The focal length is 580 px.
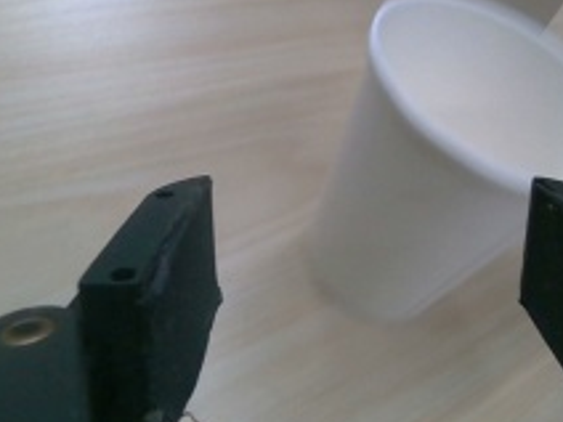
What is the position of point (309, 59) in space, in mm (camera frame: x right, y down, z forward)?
(15, -76, 286)

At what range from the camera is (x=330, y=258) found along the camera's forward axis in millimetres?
196

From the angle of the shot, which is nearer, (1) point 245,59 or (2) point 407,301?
(2) point 407,301

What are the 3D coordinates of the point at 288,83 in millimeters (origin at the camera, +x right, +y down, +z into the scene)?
(4, -60, 270)

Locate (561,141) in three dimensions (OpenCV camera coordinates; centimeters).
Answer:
(8.4, -2.1, 16.6)

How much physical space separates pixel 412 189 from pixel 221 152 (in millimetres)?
106

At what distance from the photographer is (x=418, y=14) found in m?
0.166

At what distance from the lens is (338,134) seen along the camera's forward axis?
0.842 feet

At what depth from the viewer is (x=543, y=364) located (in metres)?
0.210

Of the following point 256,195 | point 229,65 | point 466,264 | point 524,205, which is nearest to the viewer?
point 524,205

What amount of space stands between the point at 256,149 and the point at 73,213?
0.077 m

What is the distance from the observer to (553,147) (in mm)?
168

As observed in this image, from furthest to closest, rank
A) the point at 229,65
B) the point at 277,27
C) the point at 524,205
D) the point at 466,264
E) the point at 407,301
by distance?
the point at 277,27
the point at 229,65
the point at 407,301
the point at 466,264
the point at 524,205

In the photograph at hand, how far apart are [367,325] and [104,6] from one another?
0.626 feet

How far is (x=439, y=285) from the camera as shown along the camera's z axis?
0.176 m

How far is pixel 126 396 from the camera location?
0.073 metres

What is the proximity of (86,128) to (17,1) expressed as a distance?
0.275ft

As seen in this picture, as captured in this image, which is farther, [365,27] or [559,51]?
[365,27]

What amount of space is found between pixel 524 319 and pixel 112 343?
19.0 cm

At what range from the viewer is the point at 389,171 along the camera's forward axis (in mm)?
152

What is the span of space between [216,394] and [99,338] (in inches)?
4.39

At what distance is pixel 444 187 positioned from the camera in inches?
5.55

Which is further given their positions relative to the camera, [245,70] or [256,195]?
[245,70]
